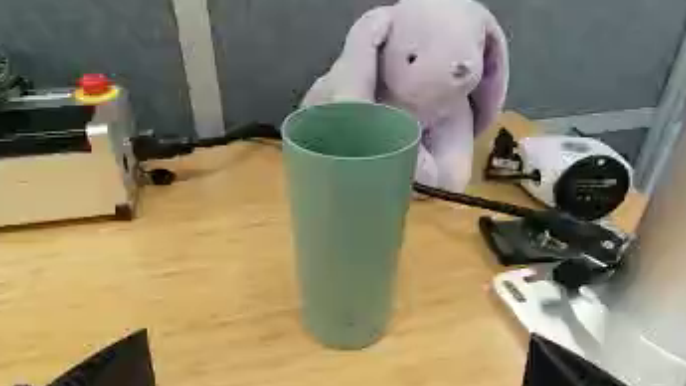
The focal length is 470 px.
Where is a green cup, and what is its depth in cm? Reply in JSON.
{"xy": [350, 182], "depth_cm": 27.4}
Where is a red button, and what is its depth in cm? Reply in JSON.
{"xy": [94, 86], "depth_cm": 51.0}
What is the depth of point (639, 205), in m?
0.532
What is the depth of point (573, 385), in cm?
14.7
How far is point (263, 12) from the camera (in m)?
0.640
